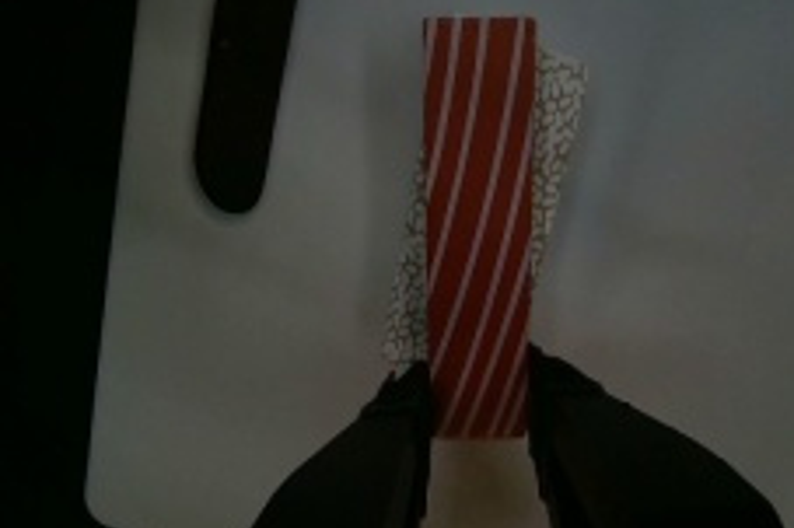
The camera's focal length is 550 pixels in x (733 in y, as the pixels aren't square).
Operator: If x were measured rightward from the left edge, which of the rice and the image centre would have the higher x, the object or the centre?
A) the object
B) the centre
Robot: A) the object
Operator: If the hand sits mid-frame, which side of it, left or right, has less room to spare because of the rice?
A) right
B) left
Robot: A) right
